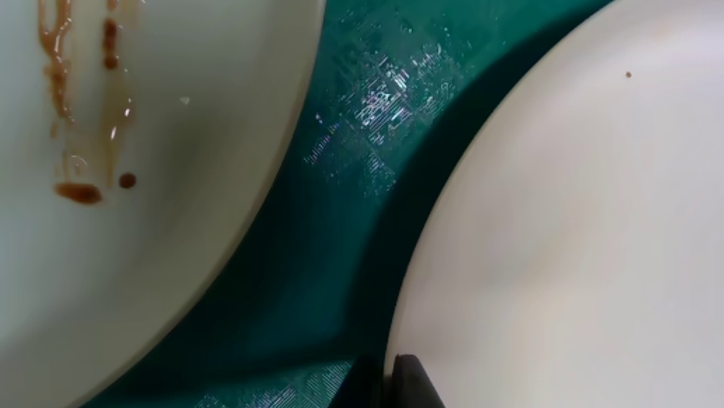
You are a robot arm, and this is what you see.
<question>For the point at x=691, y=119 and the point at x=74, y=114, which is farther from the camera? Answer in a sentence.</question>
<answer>The point at x=691, y=119, it's more distant.</answer>
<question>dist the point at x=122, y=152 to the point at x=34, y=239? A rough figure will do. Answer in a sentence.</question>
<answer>I'd say 23 mm.</answer>
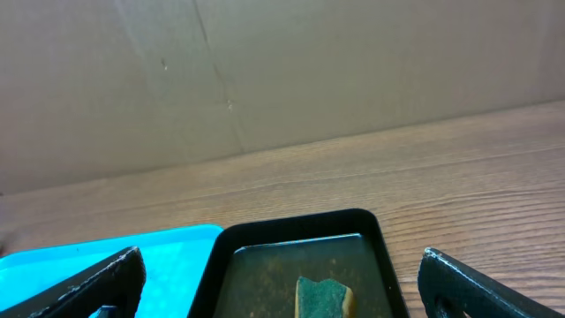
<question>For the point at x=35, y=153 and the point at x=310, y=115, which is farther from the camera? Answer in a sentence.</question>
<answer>The point at x=35, y=153, it's more distant.</answer>
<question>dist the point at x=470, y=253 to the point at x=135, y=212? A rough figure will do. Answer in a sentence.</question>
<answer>I'd say 520 mm.</answer>
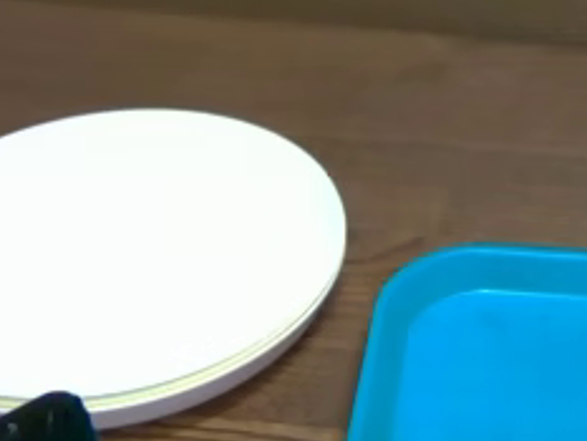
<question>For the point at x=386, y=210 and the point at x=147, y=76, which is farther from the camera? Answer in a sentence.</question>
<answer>The point at x=147, y=76, it's more distant.</answer>
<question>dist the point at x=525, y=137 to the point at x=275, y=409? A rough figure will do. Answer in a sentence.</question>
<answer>I'd say 236 mm.</answer>
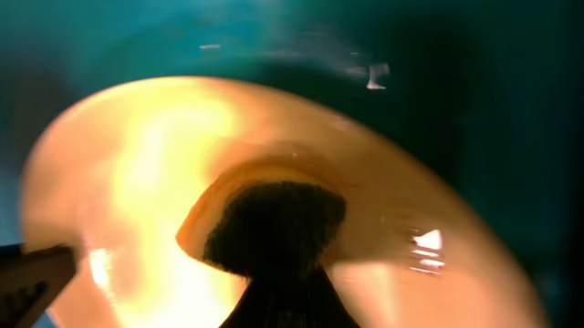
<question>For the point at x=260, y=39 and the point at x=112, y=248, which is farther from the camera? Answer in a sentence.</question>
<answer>The point at x=112, y=248, it's more distant.</answer>
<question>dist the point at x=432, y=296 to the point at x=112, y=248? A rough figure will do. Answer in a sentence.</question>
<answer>I'd say 131 mm.</answer>
